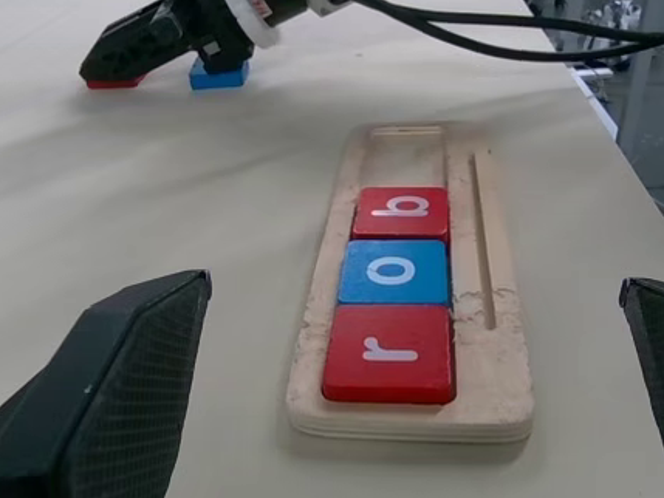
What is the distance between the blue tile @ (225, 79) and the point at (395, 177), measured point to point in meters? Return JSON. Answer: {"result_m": 0.134}
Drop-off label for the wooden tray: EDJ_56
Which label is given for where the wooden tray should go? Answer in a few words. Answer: EDJ_56
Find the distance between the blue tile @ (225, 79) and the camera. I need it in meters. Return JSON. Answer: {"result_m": 0.320}
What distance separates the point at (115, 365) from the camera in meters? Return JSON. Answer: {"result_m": 0.066}
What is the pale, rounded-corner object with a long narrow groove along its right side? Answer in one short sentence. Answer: It is a wooden tray for holding letter tiles.
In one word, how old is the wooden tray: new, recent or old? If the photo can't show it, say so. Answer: Unknown
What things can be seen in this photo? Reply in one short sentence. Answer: A wooden tray with lettered tiles, two more tiles, black gripper parts, a robot arm and cables are on or above a pale table.
